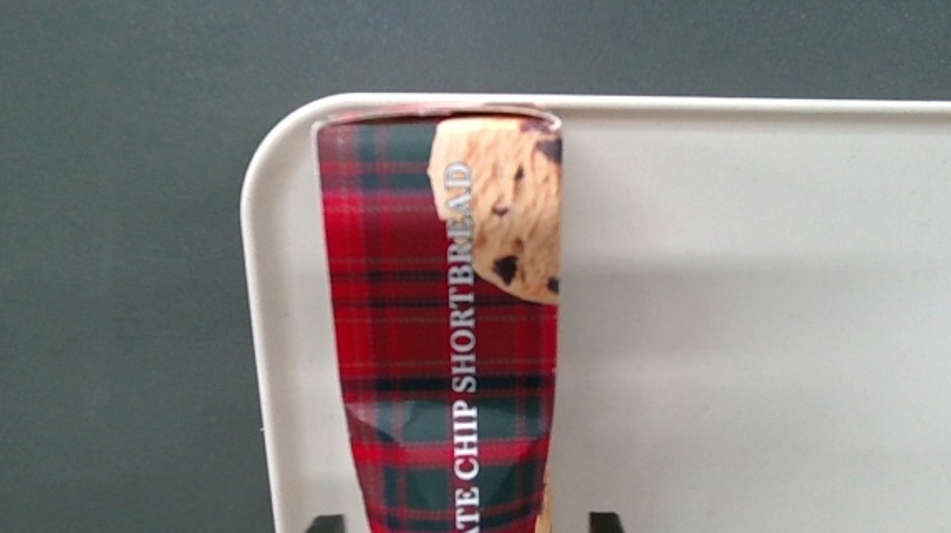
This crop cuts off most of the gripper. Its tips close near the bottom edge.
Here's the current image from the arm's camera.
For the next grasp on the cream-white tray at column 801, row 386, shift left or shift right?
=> right
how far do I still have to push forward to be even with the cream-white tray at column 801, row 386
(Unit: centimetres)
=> 5.0
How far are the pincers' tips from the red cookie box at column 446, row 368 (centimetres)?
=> 5.9
